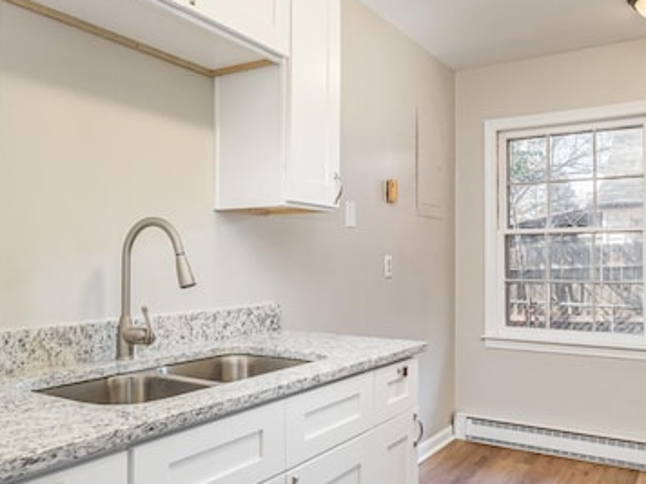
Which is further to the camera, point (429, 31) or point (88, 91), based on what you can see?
point (429, 31)

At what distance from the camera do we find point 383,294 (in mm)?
3115

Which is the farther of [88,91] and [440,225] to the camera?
[440,225]

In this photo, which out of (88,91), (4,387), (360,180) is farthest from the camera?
(360,180)

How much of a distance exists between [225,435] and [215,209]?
1041 mm

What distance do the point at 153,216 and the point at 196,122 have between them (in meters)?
0.40

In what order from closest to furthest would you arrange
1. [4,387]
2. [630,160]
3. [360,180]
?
[4,387] → [360,180] → [630,160]

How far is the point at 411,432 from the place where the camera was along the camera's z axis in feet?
6.46

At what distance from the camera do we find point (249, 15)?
176 centimetres

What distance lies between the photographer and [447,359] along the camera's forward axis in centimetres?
380

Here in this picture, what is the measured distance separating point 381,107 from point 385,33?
1.32 ft

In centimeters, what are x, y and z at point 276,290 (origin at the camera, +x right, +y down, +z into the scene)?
(-18, 20, 238)

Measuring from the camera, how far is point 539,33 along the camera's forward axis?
10.9 feet

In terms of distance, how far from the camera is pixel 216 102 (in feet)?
6.94

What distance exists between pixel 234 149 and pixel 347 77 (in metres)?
0.98

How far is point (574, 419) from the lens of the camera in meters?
3.54

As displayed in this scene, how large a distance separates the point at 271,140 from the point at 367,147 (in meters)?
1.08

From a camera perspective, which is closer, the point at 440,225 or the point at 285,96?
the point at 285,96

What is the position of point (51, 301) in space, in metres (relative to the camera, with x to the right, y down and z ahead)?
(-0.72, 0.16, 1.58)

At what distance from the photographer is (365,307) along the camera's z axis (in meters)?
2.96

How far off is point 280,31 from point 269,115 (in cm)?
26

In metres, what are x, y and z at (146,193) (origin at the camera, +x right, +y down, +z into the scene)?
(-0.55, -0.15, 1.85)

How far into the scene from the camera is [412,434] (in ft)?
6.50
